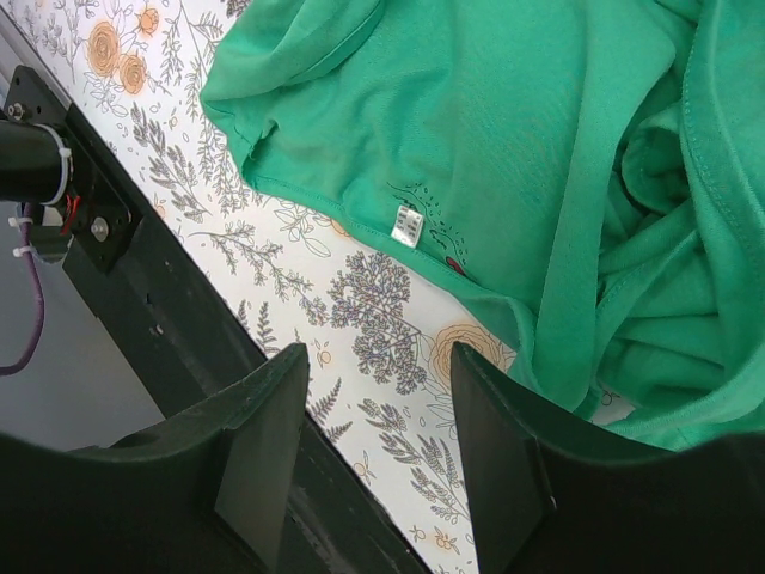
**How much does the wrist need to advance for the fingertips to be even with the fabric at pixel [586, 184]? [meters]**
0.040 m

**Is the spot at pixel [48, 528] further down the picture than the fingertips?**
yes

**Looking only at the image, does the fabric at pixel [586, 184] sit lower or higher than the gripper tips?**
higher

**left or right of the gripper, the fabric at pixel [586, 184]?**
right

